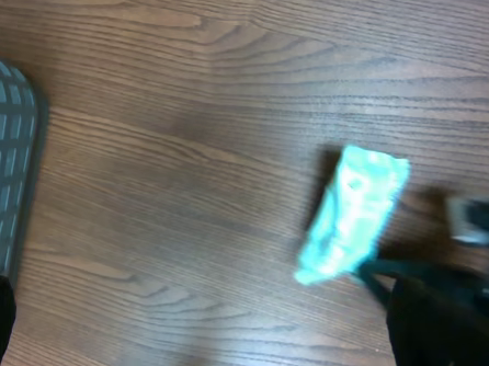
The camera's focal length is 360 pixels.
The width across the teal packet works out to 2 inches.
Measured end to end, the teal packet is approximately 5 inches.
